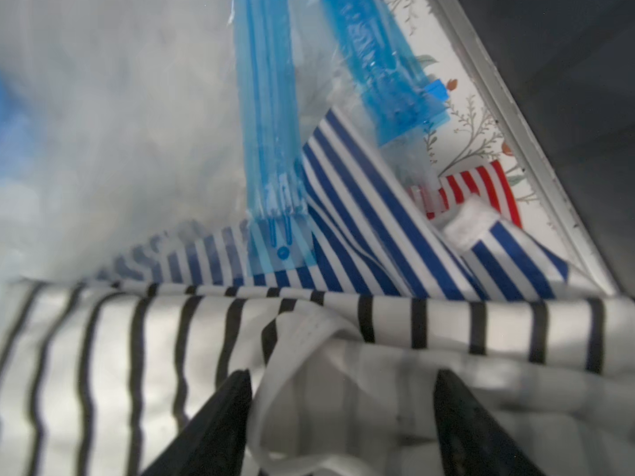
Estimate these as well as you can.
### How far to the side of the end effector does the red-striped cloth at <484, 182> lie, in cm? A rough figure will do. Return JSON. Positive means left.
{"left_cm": -8}

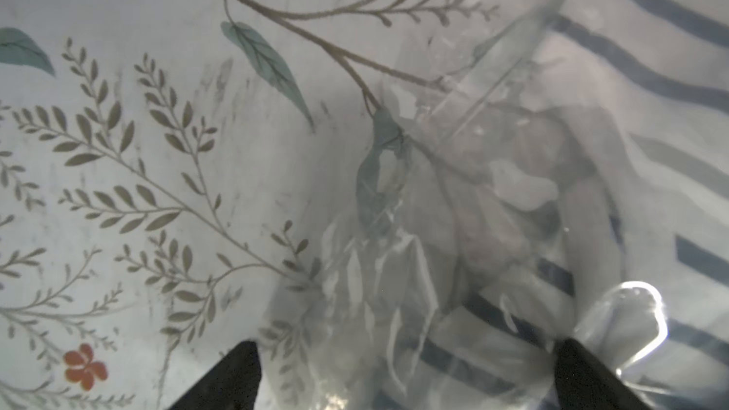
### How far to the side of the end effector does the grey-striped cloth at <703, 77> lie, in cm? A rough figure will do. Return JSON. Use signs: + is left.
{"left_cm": -8}

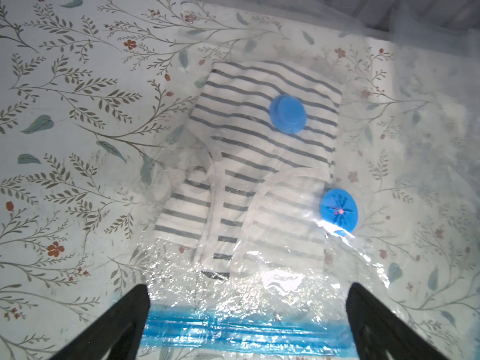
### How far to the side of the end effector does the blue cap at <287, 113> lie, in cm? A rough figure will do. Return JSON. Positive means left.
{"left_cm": -6}

